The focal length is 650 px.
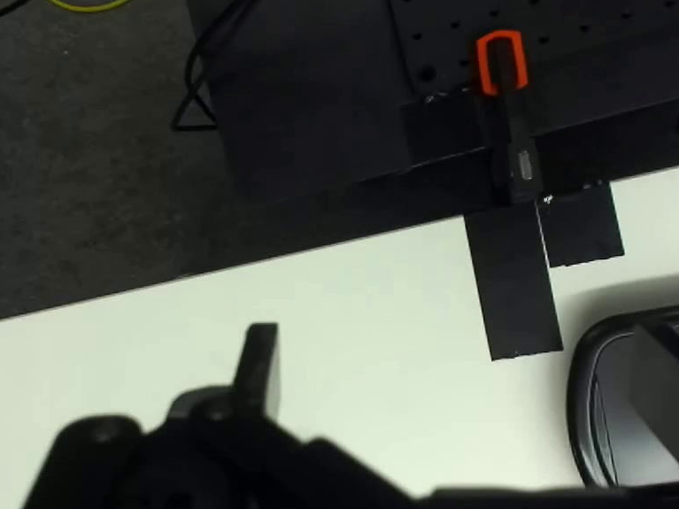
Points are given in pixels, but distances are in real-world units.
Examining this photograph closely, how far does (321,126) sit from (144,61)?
119.7 cm

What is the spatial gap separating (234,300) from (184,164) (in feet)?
3.591

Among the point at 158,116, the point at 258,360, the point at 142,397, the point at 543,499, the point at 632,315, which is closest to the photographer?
the point at 543,499

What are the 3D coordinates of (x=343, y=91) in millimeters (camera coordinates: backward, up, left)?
(-475, 119, -2)

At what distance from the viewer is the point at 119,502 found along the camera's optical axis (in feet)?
0.304

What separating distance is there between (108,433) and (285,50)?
1.359 ft

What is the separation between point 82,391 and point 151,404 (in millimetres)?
62

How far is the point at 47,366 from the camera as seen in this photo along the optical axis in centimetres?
54.0

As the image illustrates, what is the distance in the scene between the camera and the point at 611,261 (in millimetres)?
460

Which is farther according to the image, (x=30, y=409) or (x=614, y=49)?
(x=30, y=409)

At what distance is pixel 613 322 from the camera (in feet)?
1.439

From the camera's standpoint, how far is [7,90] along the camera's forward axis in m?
1.599

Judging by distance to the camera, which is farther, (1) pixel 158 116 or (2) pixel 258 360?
(1) pixel 158 116

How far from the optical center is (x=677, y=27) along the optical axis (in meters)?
0.432

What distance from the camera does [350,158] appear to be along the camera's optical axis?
478mm

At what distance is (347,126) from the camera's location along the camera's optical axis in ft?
1.563

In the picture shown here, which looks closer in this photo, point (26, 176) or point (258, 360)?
point (258, 360)

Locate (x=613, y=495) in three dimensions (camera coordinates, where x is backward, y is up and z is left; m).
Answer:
(-0.098, -0.036, -0.041)

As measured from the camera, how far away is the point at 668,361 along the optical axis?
5.60 inches

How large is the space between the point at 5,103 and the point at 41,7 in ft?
0.819

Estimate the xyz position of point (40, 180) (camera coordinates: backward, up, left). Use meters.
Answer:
(-1.605, 0.185, 0.746)

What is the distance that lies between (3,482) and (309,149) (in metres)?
0.389

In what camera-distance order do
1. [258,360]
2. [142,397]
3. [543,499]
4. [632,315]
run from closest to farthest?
1. [543,499]
2. [258,360]
3. [632,315]
4. [142,397]
